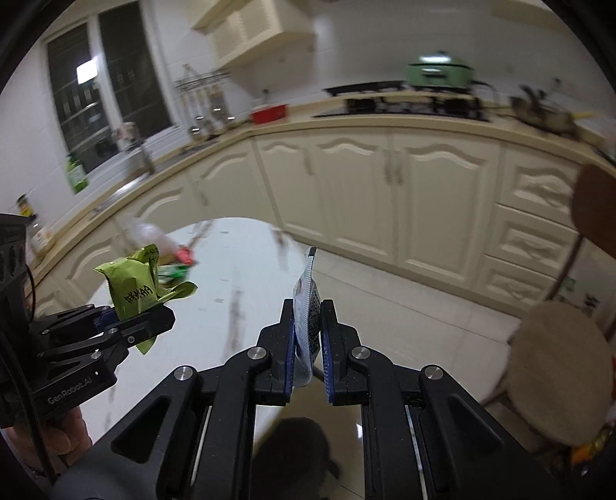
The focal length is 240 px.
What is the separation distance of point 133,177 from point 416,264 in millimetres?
1753

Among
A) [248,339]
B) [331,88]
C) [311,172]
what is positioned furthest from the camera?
[311,172]

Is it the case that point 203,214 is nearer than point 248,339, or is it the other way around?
point 248,339

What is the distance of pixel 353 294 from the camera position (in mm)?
1164

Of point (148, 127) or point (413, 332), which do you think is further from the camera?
point (148, 127)

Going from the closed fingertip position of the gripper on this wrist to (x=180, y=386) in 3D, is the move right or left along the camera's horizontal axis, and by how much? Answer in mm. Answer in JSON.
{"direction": "left", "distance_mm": 40}

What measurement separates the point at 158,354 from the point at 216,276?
157 millimetres

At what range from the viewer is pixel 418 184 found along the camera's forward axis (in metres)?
0.791

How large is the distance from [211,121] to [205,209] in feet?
2.801

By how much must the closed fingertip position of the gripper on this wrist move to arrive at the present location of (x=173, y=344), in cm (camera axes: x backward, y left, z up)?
(-13.9, 18.0, -9.3)

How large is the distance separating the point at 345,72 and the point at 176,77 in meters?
1.192

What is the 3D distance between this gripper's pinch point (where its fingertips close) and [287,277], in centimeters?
19.5

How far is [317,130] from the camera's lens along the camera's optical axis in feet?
3.055

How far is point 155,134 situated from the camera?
133.9 cm

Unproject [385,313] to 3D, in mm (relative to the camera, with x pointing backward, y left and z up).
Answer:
(-1030, -373, -299)

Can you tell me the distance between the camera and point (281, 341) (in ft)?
0.285

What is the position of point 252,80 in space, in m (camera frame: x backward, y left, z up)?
(-1.595, 0.442, 1.404)

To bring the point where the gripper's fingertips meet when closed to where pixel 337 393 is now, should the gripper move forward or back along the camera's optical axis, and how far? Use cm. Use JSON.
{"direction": "back", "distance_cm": 6.6}

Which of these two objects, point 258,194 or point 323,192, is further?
point 258,194

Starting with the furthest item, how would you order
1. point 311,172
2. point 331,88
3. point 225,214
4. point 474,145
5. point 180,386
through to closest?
point 225,214 > point 311,172 > point 331,88 > point 474,145 > point 180,386

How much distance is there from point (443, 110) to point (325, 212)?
0.769 metres

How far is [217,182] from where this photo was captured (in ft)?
3.849

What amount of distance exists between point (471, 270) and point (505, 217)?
0.301m

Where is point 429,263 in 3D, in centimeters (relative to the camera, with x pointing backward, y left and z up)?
(-97.5, -56.4, -6.7)

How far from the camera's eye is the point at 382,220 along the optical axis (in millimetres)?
1017

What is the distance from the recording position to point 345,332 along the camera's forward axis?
0.091 m

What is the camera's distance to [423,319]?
947mm
